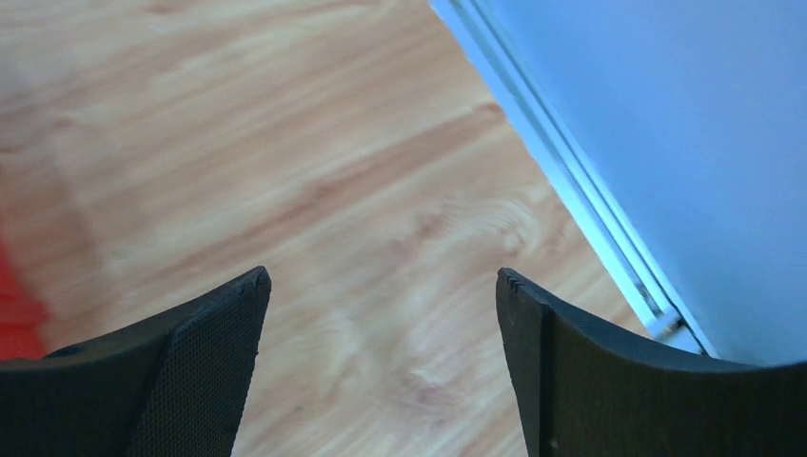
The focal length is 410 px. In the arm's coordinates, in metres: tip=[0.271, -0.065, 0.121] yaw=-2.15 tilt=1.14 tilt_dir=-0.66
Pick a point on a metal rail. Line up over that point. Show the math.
Metal rail: pixel (571, 190)
Where the gripper would land: (357, 303)
Offset right in the picture ~ 0.168 m
Offset up in the picture ~ 0.093 m
Picture right, in the arm's axes = (cos(yaw), sin(yaw)) = (cos(-2.15), sin(-2.15)) = (-0.547, -0.837)
Picture up, in the arm's axes = (-sin(yaw), cos(yaw)) = (0.837, -0.547)
Move = offset right * picture right + offset up * picture up = 0.168 * (-0.547, -0.837) + 0.093 * (0.837, -0.547) = (-0.014, -0.191) m
Target = tip + move = (0.271, -0.065) + (-0.014, -0.191) = (0.257, -0.256) m
Distance to move = sqrt((-0.014)**2 + (-0.191)**2) = 0.192 m
Already lined up (within 0.02 m)? 0.192 >= 0.02, so no
